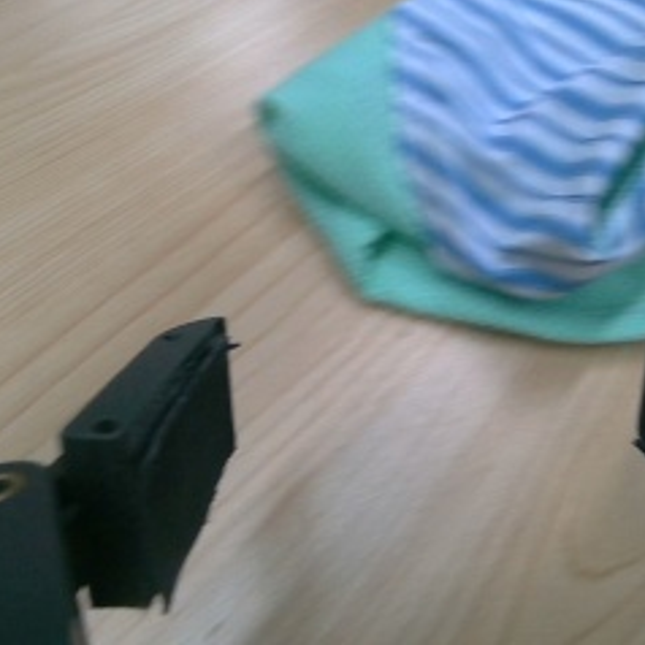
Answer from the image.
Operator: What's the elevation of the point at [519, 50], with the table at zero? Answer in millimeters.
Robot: 24 millimeters
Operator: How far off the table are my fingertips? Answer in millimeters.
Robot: 34 millimeters
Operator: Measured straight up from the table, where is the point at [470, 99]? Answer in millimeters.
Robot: 24 millimeters
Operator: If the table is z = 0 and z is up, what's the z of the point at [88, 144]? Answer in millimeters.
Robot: 0 millimeters
